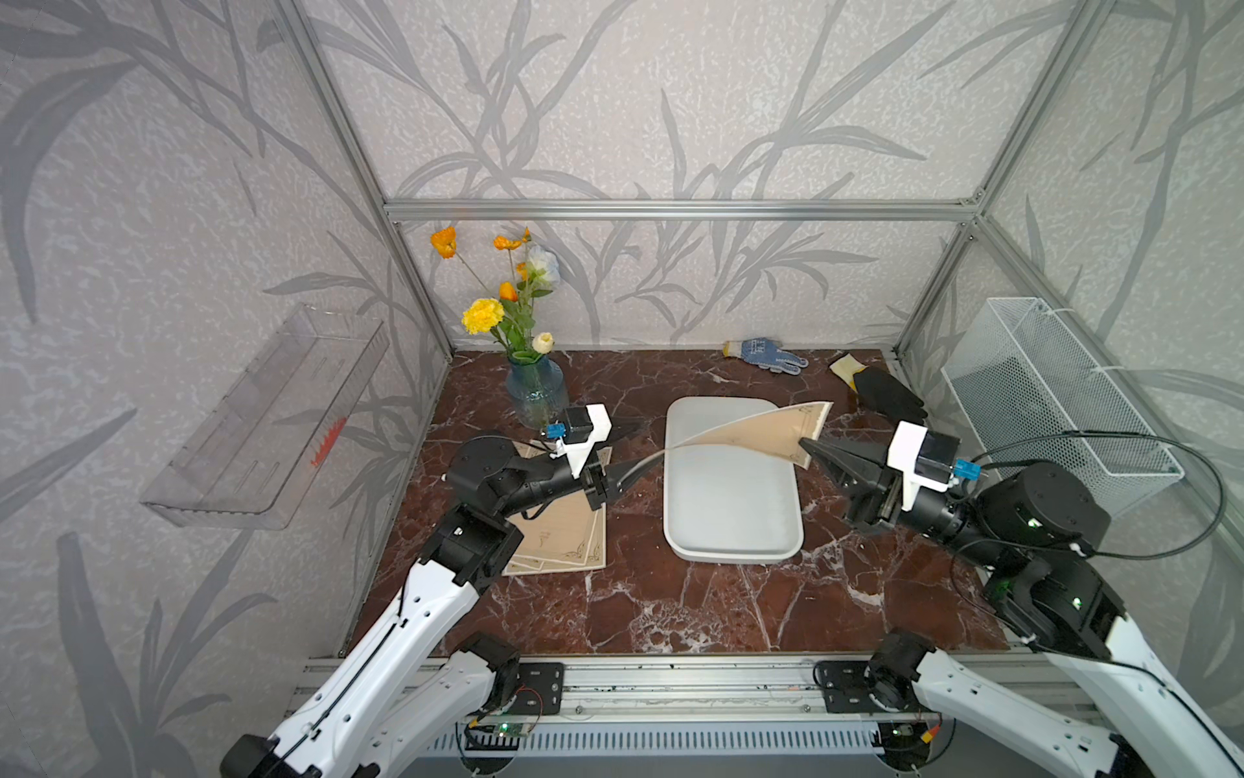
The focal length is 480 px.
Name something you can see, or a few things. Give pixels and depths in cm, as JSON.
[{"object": "glass vase with flowers", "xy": [538, 393], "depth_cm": 99.4}, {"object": "blue dotted work glove", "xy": [764, 353], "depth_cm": 120.6}]
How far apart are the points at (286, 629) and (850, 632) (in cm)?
90.8
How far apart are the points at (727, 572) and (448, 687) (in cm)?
48.6
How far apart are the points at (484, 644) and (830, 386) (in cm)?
90.8
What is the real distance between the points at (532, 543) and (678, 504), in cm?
29.0
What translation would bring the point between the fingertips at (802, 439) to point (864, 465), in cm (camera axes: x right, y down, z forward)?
4.6, 2.0, -3.9
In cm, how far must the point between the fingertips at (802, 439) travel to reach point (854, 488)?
6.8
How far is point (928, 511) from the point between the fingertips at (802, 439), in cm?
12.7
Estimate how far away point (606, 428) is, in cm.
50.2
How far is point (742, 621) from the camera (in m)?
0.820
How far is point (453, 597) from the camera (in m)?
0.472
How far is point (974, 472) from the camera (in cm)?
36.7
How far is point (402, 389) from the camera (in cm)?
107.9
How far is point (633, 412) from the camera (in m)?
1.106
